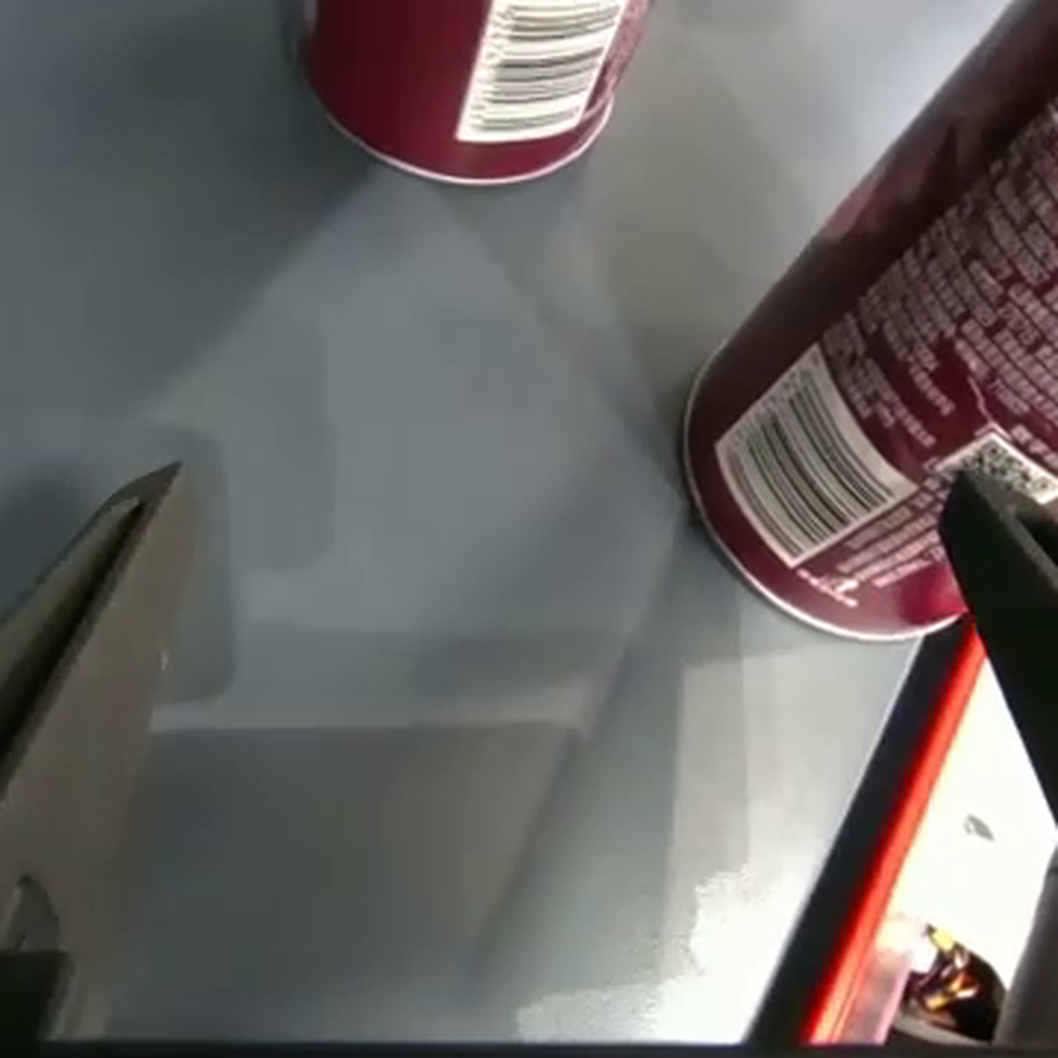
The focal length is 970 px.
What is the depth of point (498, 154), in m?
0.17
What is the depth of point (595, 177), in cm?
18.2
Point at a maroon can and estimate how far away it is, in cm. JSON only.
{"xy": [462, 83], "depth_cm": 15.3}
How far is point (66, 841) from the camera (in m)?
0.09
